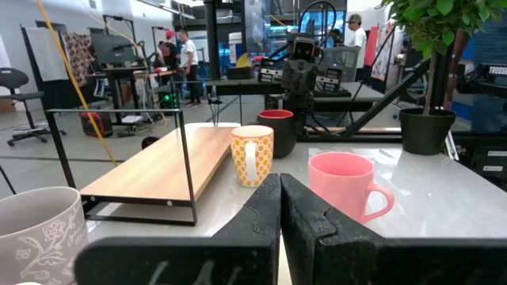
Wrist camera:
If the box drawn around the red mug near (x=329, y=186) is expanded until it covers the grey ceramic mug near (x=43, y=226) too, which vertical edge of the box stays where it was, the right or left one?
right
If I crop a thin strip at a time from the left side, which of the red mug near (x=329, y=186) or the grey ceramic mug near (x=43, y=226) stays in the picture longer?
the red mug
